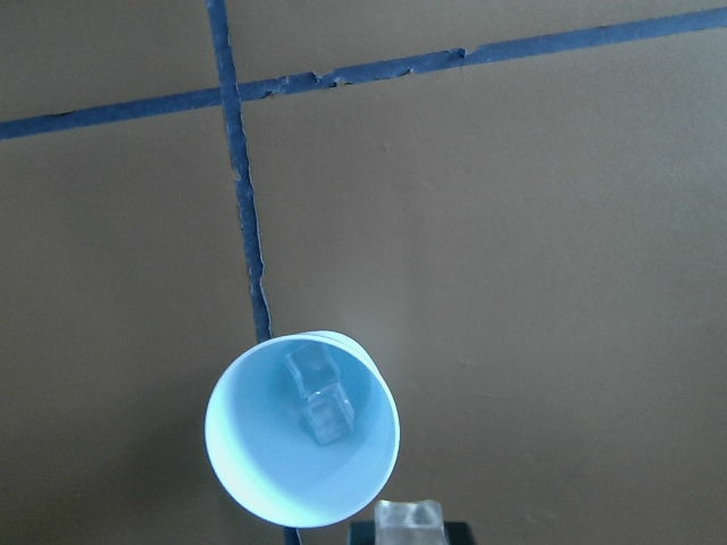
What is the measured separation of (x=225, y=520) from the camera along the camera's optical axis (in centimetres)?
29.3

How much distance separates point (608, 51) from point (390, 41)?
0.12 m

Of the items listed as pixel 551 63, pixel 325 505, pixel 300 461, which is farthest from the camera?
pixel 551 63

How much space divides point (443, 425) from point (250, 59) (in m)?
0.22

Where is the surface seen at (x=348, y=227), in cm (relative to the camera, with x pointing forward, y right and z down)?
(28.5, -0.9, -2.3)

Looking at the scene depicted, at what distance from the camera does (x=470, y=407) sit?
28.6 centimetres

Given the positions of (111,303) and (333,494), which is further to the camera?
(111,303)

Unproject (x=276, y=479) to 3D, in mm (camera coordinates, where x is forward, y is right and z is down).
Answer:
(235, -39, 93)

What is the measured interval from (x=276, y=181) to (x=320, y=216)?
0.101 feet

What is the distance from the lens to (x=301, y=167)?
285 mm

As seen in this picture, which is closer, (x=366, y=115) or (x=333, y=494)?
(x=333, y=494)

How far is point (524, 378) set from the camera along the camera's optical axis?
0.28 metres

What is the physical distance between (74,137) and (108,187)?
0.109 feet

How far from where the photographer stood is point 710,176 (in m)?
0.28

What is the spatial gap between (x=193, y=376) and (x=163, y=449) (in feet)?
0.15

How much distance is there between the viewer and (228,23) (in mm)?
283

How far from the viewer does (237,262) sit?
288 mm

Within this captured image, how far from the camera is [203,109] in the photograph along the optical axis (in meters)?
0.28

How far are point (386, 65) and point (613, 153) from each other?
13.0 centimetres

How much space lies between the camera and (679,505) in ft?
0.93

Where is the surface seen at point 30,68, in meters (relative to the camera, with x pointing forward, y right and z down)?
(0.288, -0.184, -0.111)

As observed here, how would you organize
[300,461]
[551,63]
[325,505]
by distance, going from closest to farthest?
[325,505], [300,461], [551,63]

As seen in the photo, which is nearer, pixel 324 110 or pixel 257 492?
pixel 257 492
